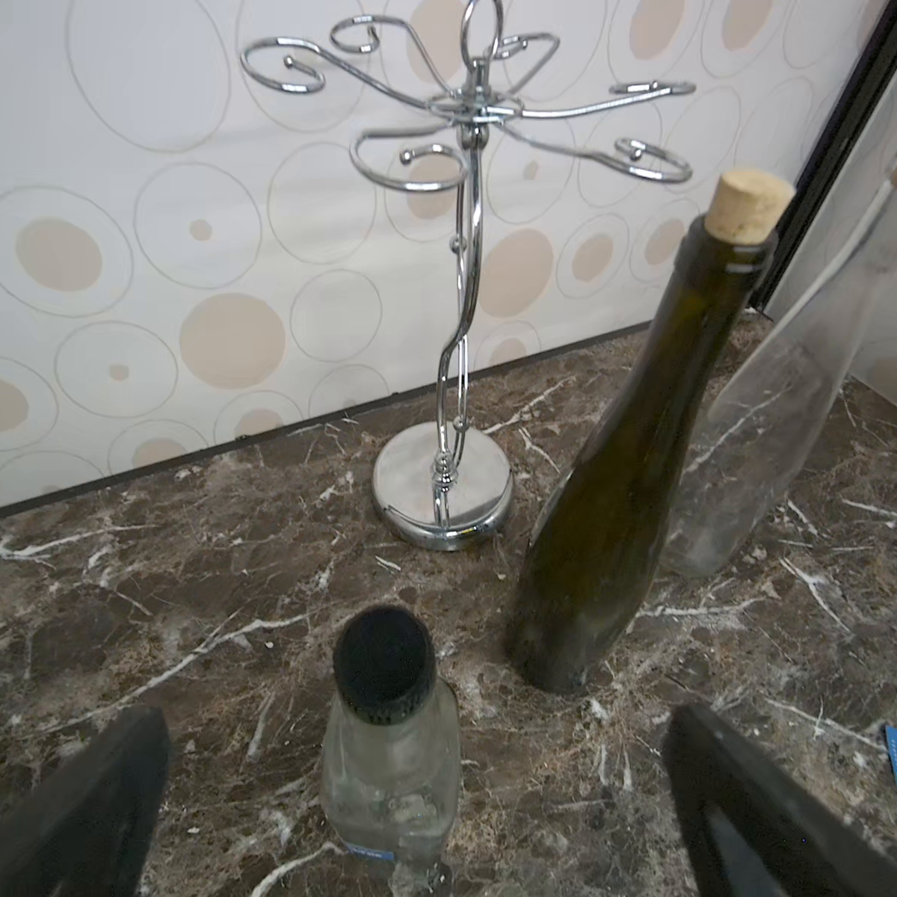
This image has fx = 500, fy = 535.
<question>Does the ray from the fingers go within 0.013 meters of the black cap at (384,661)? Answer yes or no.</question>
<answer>no</answer>
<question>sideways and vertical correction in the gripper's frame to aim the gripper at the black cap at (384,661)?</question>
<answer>left 0.8 centimeters / down 2.2 centimeters</answer>
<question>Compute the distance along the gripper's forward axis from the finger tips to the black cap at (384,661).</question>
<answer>about 3.4 centimeters</answer>
